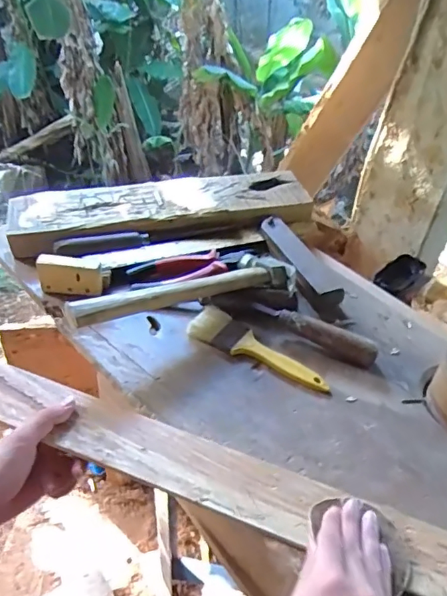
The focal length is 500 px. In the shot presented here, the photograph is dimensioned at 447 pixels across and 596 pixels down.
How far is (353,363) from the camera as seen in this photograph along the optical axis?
0.577 meters

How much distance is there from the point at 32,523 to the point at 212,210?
0.899m

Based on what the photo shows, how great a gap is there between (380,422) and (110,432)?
0.919 ft

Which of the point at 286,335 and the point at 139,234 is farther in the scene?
the point at 139,234

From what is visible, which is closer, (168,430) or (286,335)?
(168,430)

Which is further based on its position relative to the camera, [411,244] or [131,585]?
[131,585]

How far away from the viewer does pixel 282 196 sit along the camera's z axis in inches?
31.96

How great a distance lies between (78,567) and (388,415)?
867mm

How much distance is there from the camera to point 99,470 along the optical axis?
128.0 cm

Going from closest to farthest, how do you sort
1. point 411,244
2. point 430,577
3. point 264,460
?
point 430,577
point 264,460
point 411,244

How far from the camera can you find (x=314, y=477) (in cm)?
47.3

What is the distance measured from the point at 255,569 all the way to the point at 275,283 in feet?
1.075

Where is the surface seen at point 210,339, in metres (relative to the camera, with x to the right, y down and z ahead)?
(-0.015, 0.050, 0.598)

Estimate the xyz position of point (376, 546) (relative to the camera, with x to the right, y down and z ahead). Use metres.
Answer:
(0.127, 0.206, 0.404)

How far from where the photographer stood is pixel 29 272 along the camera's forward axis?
0.706m

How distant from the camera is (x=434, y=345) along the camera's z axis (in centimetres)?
61.4

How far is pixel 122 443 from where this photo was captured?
0.483 m

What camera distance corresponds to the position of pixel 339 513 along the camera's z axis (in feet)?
1.403

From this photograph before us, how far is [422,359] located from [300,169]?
0.683 metres

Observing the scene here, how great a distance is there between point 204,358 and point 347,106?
2.235 feet

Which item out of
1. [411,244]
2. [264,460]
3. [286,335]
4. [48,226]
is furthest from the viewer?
[411,244]

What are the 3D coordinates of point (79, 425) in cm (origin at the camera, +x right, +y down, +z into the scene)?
(-14.3, 12.7, 49.5)

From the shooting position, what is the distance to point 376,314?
2.147 ft
